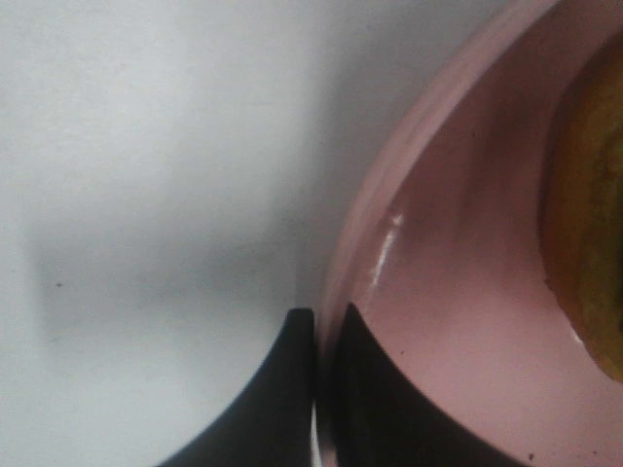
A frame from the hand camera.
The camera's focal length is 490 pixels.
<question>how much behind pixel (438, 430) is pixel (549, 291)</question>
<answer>0.063 m</answer>
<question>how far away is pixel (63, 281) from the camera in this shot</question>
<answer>0.115 m</answer>
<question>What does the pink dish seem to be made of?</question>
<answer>Probably smooth plastic or ceramic</answer>
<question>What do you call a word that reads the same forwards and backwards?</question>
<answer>A palindrome</answer>
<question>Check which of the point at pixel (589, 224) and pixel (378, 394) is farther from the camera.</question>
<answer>the point at pixel (589, 224)</answer>
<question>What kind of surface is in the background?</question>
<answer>A pale, greyish-white flat surface</answer>
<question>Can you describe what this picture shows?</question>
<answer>It is a close-up of the curved rim of a pink dish, with part of a rounded golden-brown item on it, dark gripper tips at the bottom, and a pale surface to the left.</answer>
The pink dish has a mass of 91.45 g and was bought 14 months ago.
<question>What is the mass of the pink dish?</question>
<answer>The pink dish has a mass of 91.45 g.</answer>
